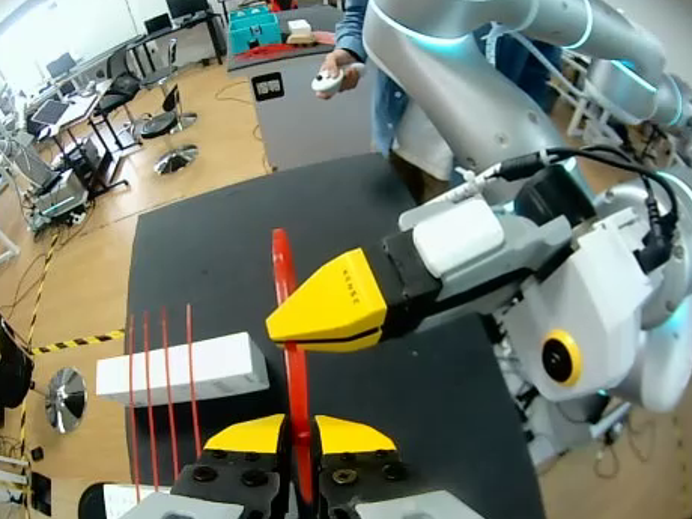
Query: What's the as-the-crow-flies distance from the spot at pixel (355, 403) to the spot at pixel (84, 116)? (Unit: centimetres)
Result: 230.1 cm.
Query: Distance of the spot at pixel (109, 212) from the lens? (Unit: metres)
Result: 1.896 m.
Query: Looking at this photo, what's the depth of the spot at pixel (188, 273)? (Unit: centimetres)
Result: 62.4 cm.
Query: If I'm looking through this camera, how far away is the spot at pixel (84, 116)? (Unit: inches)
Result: 56.0 in.
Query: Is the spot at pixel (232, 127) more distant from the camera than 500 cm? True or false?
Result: False.
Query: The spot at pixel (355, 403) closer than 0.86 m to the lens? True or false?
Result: True.
